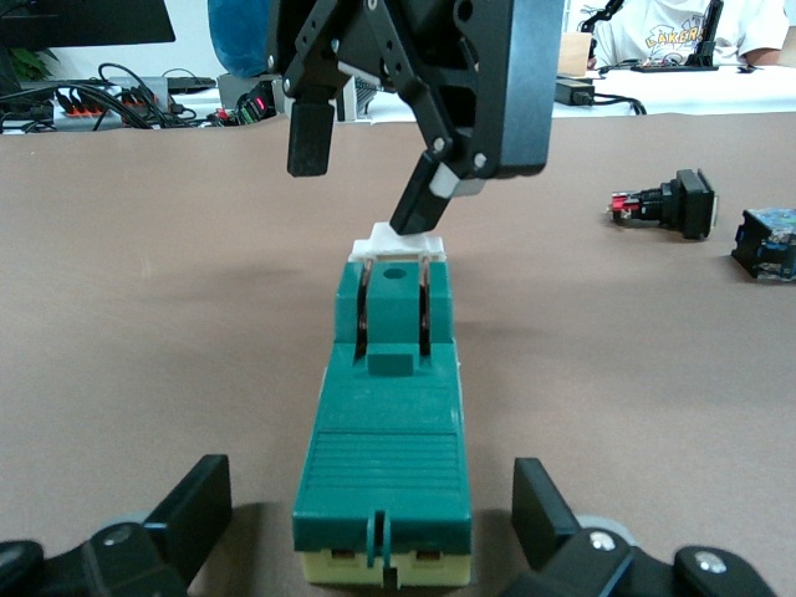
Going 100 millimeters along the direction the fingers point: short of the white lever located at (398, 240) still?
No.
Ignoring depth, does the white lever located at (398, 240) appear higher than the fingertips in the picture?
Yes.
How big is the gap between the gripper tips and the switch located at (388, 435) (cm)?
About 4.3 centimeters.
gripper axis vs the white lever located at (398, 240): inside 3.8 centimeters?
No.
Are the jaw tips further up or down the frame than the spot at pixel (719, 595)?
Up.
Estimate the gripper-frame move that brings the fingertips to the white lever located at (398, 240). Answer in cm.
0.9 centimeters right, 8.5 centimeters up, 5.3 centimeters forward.
